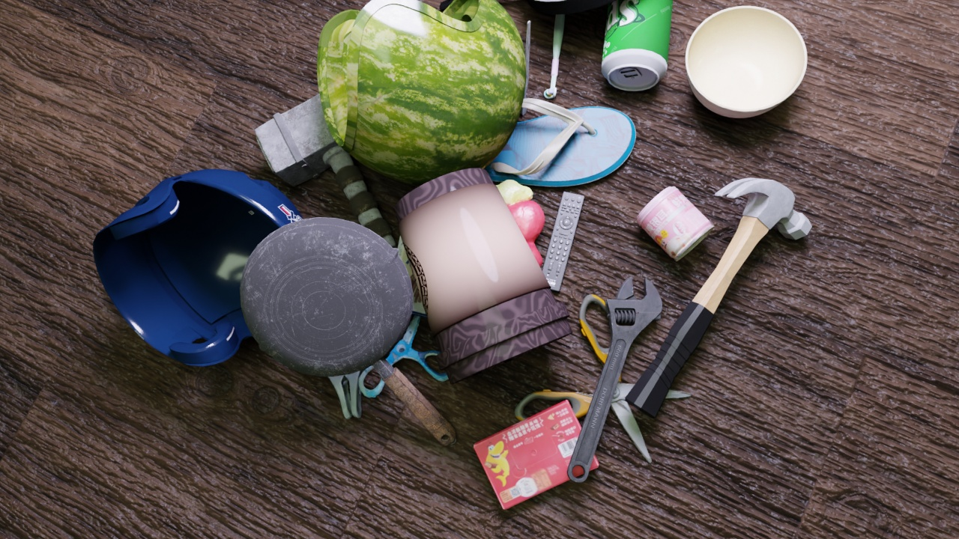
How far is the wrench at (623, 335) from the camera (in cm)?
85.9
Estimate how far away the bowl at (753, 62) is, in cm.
92.0
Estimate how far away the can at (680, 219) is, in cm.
89.0
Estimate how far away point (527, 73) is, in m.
0.903
